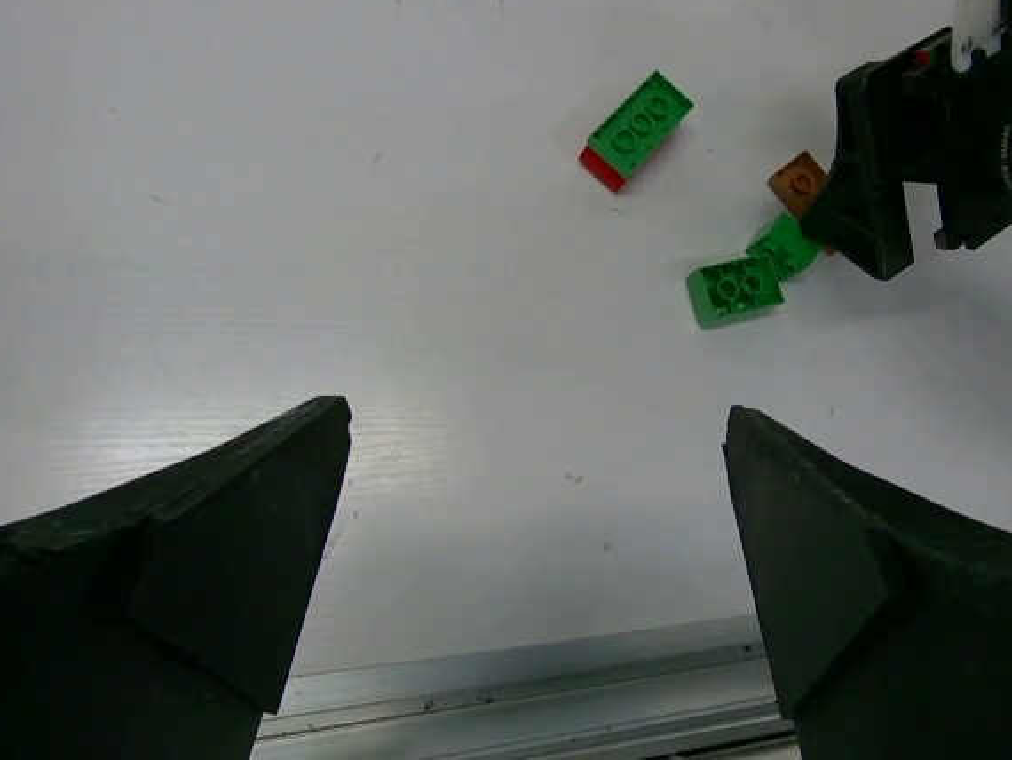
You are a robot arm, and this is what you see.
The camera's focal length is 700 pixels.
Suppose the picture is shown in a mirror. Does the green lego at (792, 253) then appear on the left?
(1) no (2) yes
2

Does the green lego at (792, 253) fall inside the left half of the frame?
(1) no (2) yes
1

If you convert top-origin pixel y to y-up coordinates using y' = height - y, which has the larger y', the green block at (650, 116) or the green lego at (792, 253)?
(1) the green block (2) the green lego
1

